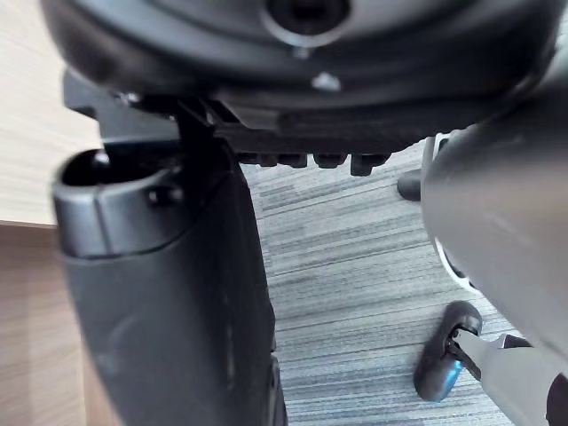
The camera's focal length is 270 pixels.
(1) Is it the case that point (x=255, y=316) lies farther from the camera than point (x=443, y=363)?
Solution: Nope.
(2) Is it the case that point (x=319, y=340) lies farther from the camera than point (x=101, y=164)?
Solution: Yep.
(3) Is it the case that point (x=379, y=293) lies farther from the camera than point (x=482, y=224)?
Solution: Yep.
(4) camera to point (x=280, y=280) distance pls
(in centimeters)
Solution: 61.2 cm.
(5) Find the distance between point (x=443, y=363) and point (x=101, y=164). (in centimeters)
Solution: 59.4 cm.
